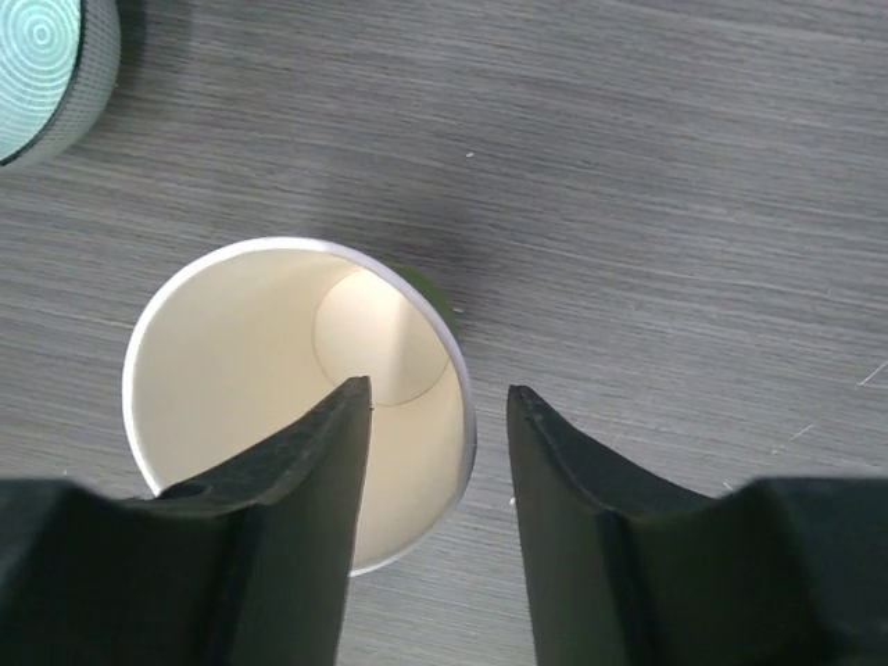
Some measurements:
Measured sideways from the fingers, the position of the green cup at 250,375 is 6.1 cm left.
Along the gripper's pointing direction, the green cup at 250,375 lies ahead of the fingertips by 2.1 cm.
